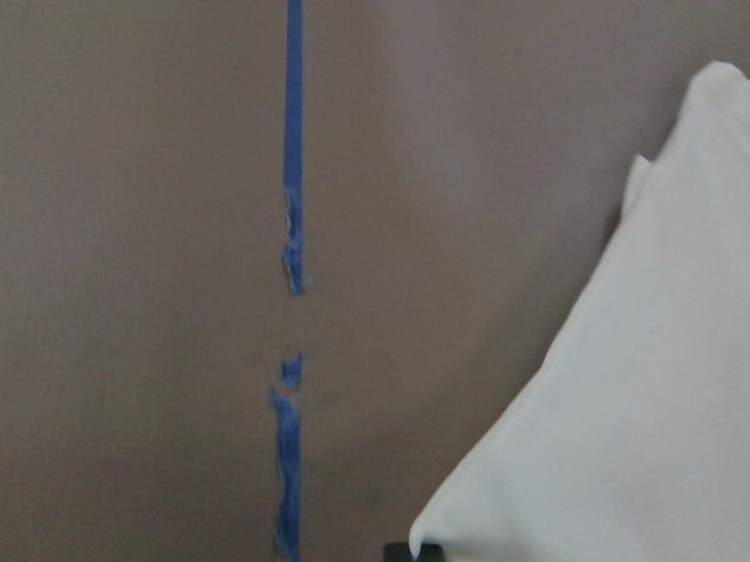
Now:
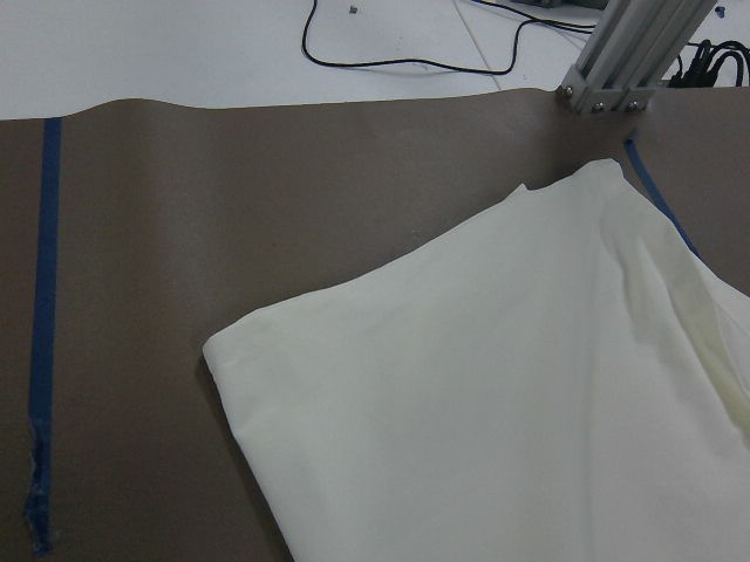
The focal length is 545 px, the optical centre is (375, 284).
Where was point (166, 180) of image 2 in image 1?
out of view
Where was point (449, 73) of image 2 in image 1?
out of view
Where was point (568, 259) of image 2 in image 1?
out of view
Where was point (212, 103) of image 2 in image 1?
out of view
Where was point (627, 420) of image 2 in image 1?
out of view
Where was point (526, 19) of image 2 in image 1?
out of view
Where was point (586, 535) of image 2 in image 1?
out of view
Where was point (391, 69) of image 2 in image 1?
out of view
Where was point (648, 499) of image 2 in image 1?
out of view
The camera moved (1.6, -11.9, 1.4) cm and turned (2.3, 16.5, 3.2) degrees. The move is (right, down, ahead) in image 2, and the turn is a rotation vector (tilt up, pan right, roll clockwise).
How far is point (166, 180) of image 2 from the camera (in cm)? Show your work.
Same point in image 1: out of view, so can't triangulate
Depth by eye: about 33.0 cm
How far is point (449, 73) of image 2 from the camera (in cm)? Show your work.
Same point in image 1: out of view, so can't triangulate
Depth by eye: about 60.1 cm
